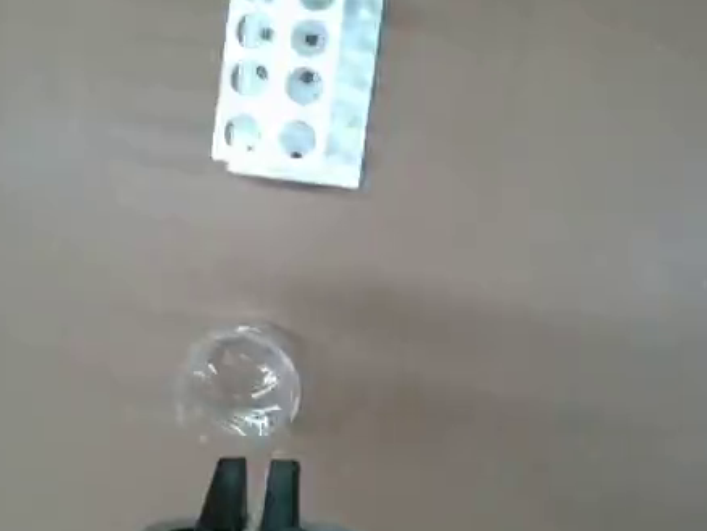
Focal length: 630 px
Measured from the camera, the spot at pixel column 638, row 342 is 516 mm away.
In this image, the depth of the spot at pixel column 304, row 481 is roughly 494 mm.
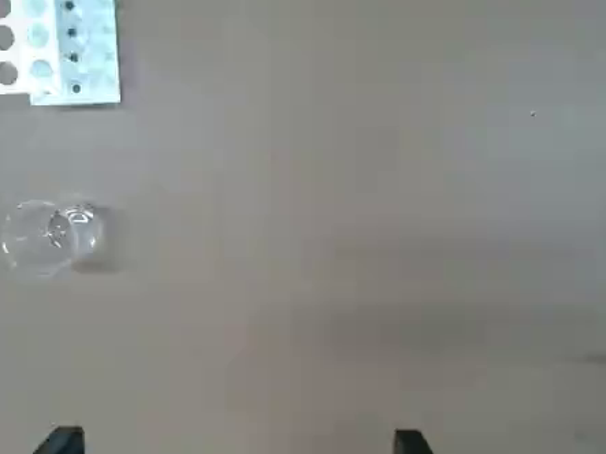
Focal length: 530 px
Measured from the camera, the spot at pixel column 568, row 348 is 656 mm away.
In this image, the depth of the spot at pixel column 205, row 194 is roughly 618 mm.
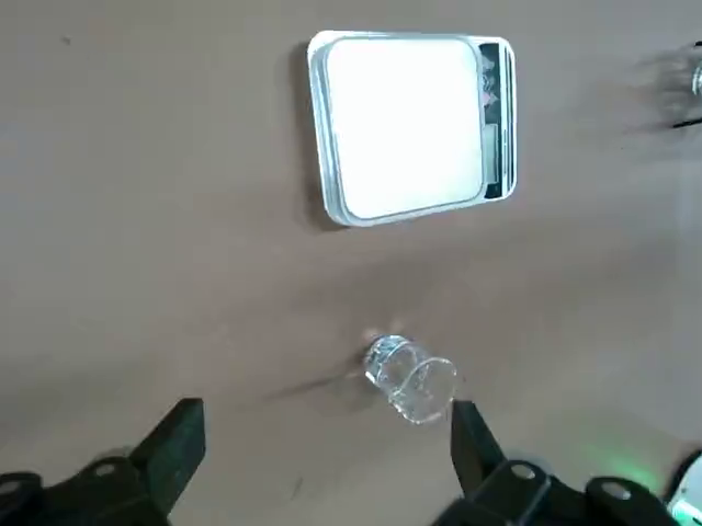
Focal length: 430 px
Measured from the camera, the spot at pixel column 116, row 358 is 315 mm away.
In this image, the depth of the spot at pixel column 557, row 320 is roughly 510 mm.
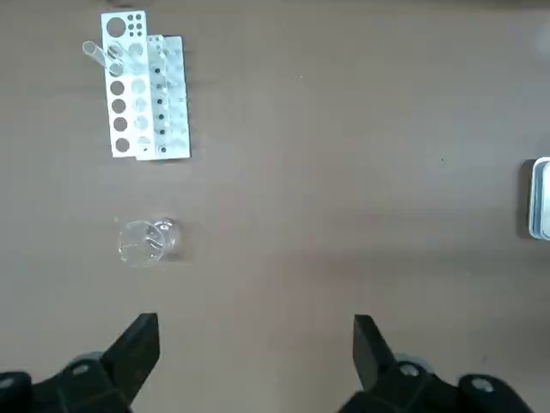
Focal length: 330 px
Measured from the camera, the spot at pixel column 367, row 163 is 621 mm away.
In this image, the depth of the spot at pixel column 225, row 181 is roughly 628 mm.
